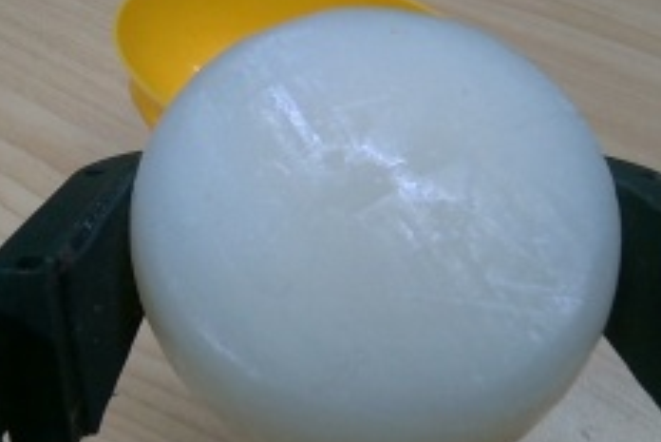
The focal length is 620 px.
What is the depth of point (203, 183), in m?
0.075
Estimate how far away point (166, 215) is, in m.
0.076
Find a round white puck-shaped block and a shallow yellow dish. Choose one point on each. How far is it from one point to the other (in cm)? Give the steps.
Round white puck-shaped block: pixel (374, 223), depth ≈ 7.2 cm
Shallow yellow dish: pixel (212, 4), depth ≈ 20.6 cm
Offset across the image ≈ 7.3 cm
Depth offset = 20.6 - 7.2 = 13.4 cm
Total distance = √(offset across the image² + depth offset²) = √(7.3² + 13.4²) = 15.3 cm
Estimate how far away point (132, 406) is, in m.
0.177
